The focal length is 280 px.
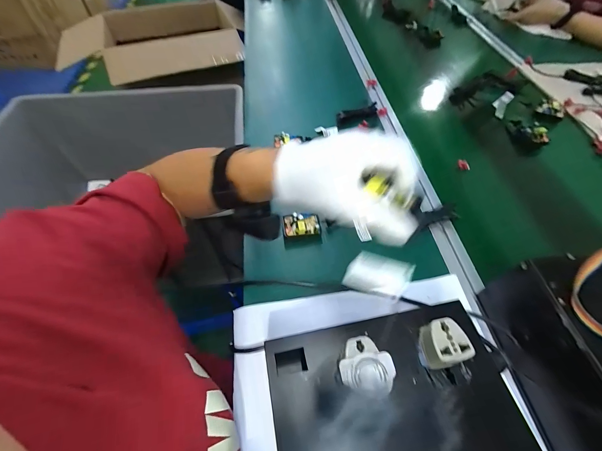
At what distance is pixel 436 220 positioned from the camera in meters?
0.450

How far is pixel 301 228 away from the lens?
0.417 m

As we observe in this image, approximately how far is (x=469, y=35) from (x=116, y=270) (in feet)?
4.286

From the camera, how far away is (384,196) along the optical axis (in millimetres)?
216

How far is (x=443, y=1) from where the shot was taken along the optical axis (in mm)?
1025

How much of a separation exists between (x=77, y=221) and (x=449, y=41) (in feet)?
4.531

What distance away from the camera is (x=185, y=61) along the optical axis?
3.915 feet

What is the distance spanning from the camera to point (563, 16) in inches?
33.32

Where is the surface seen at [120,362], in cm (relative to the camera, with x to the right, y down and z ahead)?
(-13.1, 10.0, 20.2)

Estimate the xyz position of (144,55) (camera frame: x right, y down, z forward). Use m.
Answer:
(-0.658, -0.714, 1.171)

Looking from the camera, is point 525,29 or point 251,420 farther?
point 525,29

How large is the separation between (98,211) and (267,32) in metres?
1.108

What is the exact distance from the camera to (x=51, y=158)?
2.390 feet

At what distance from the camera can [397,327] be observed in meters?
0.306

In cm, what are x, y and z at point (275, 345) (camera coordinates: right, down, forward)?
(-2.7, 12.8, 29.8)

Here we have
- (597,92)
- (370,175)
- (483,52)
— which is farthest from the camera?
(483,52)

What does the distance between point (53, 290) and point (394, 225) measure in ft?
0.790

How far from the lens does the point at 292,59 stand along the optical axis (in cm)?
124.2

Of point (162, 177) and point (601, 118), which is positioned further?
point (601, 118)

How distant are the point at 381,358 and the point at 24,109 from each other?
913mm

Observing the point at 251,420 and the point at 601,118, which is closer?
the point at 251,420

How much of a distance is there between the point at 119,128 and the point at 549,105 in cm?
102.7

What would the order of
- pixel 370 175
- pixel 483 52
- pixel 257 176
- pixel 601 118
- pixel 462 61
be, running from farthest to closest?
pixel 462 61 > pixel 483 52 > pixel 601 118 > pixel 257 176 > pixel 370 175
